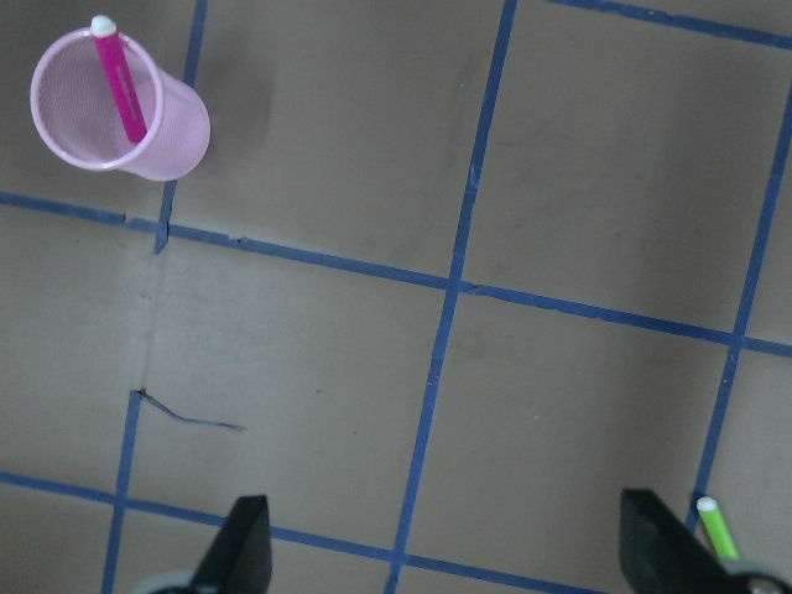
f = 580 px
The pink pen sideways from the fingers: how far? Answer: 19.1 cm to the left
Along the direction of approach, how far does the pink pen lie ahead of the tips? Answer: 20.8 cm
From the end effector's own viewpoint, up or down to point at the pink pen? Answer: Up
